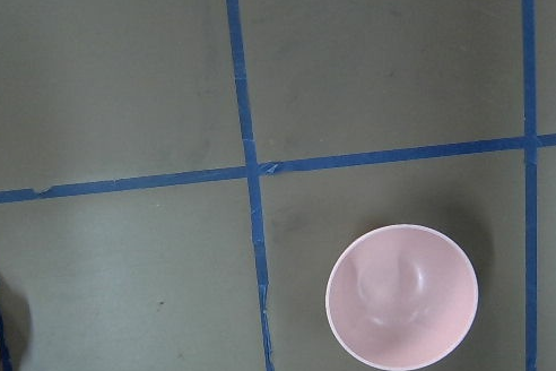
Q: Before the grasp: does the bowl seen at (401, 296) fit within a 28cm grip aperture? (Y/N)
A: Y
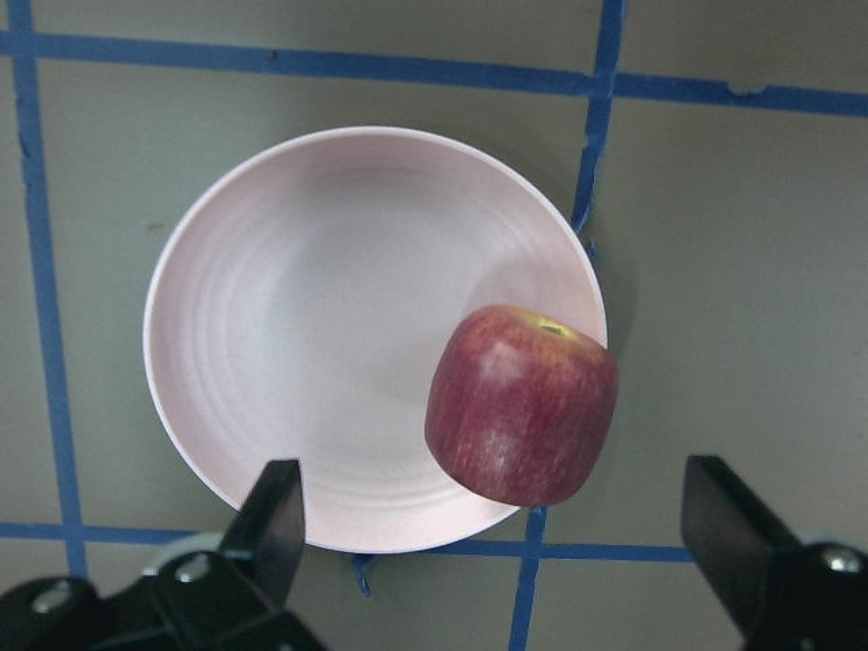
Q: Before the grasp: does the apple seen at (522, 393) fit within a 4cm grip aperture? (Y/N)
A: N
